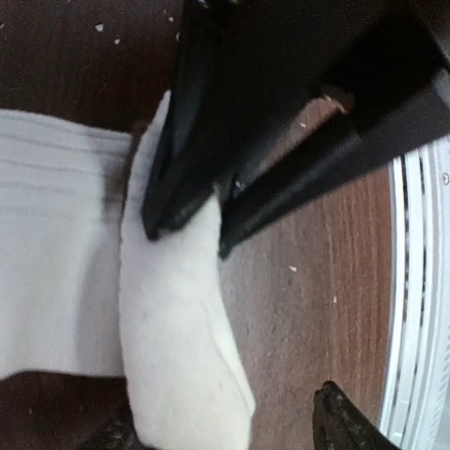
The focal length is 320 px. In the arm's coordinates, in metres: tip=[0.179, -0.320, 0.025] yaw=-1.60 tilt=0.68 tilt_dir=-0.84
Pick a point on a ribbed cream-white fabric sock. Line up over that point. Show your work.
Ribbed cream-white fabric sock: at (188, 391)
Spot straight below the gripper: (212, 376)
Offset right in the picture: about -0.023 m
Offset up in the picture: about 0.015 m (measured parallel to the ground, though from here the point appears below the landing spot)
Picture right, in the arm's axes = (cos(yaw), sin(yaw)) = (cos(-1.60), sin(-1.60)) = (-0.029, -1.000)
Picture up, in the arm's axes = (-sin(yaw), cos(yaw)) = (1.000, -0.029)
Move = offset right * picture right + offset up * picture up = -0.023 * (-0.029, -1.000) + 0.015 * (1.000, -0.029) = (0.016, 0.023) m
New position = tip + move = (0.179, -0.320) + (0.016, 0.023) = (0.195, -0.297) m
Length of the move = sqrt(0.016^2 + 0.023^2) = 0.028 m
Lined up to begin with (within 0.02 m)? 0.028 >= 0.02, so no
